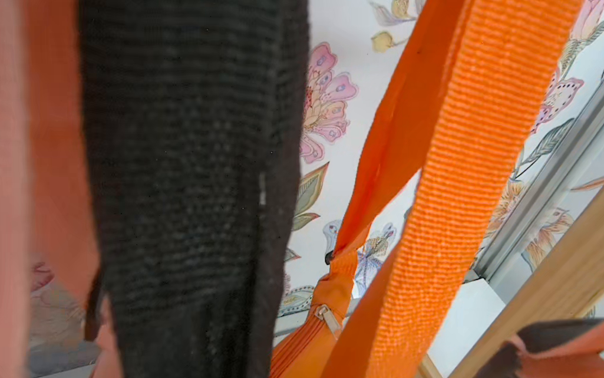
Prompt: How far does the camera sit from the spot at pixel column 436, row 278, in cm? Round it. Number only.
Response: 10

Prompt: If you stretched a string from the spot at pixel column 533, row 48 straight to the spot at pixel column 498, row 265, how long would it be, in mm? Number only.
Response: 739

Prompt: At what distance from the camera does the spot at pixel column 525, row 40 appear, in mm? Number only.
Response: 86

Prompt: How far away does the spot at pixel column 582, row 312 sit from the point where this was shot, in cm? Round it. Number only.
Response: 30

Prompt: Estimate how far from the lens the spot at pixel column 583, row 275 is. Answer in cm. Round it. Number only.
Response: 29

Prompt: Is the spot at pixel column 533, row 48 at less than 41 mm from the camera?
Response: no

